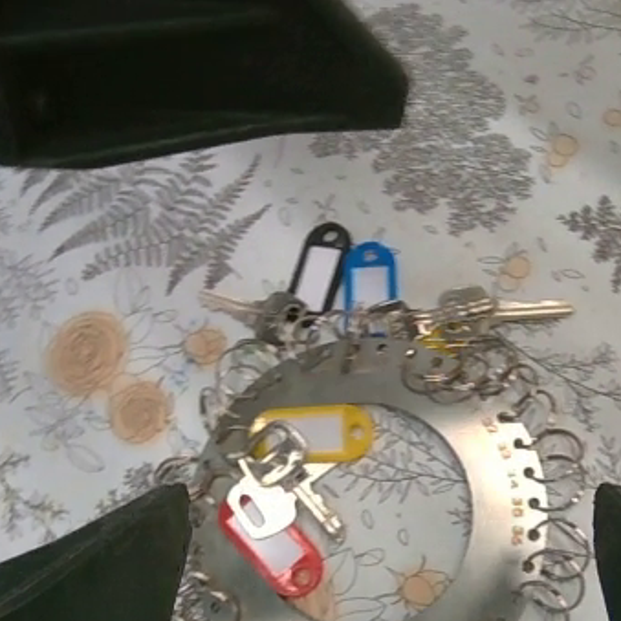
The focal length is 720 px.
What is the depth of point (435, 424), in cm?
27.9
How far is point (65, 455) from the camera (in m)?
0.309
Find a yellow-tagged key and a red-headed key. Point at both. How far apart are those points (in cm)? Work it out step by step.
Yellow-tagged key: pixel (339, 431), depth ≈ 28.7 cm
Red-headed key: pixel (286, 557), depth ≈ 27.6 cm
Offset across the image ≈ 5.2 cm
Depth offset = 28.7 - 27.6 = 1.1 cm
Distance = √(offset across the image² + depth offset²) = √(5.2² + 1.1²) = 5.3 cm
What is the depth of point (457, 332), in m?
0.290
